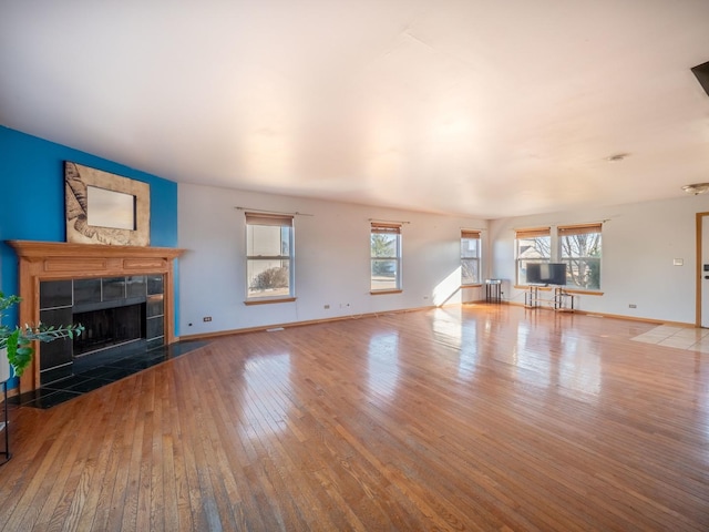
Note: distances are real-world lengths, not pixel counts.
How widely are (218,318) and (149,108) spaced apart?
355cm

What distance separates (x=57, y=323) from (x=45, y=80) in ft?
8.27

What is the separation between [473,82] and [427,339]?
12.5ft

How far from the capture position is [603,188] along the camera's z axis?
5.09 meters

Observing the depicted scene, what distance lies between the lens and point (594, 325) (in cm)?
602

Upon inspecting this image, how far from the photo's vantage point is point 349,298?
21.9ft

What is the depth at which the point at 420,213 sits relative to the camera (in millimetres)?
7816

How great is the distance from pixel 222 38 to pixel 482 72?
155cm

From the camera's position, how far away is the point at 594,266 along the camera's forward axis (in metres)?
7.15

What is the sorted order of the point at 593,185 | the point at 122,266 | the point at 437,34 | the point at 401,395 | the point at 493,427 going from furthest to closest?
the point at 593,185, the point at 122,266, the point at 401,395, the point at 493,427, the point at 437,34

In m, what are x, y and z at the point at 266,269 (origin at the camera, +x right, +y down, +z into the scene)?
(-1.63, 0.07, 5.71)

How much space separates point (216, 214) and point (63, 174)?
2000mm

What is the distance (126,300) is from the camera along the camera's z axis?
4105mm

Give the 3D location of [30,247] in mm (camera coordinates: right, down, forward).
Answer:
(-3134, -177, 2988)

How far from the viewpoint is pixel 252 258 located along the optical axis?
554cm

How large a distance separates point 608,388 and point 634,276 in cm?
487

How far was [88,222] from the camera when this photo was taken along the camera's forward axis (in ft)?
11.7

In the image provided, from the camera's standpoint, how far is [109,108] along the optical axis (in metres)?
2.44

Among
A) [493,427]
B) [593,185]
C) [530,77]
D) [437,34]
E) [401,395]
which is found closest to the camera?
[437,34]

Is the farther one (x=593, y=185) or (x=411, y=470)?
(x=593, y=185)

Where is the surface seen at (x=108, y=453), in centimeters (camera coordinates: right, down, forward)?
(-165, 125, 206)

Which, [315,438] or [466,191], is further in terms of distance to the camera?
[466,191]

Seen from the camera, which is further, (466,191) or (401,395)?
(466,191)
